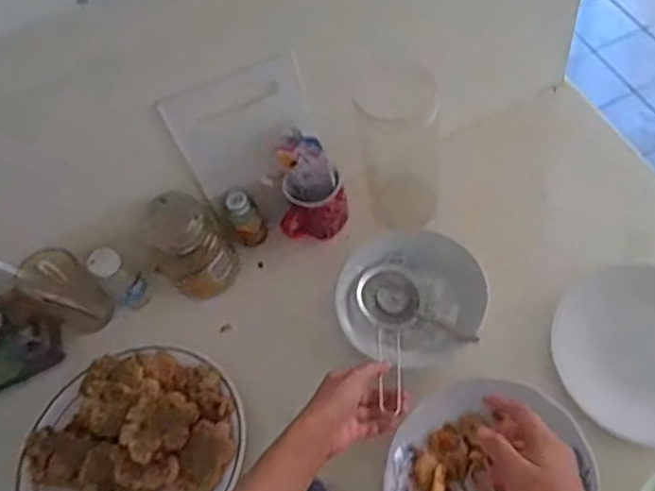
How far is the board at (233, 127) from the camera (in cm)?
68.8
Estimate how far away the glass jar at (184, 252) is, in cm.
69.3
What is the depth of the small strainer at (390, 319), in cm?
67.3
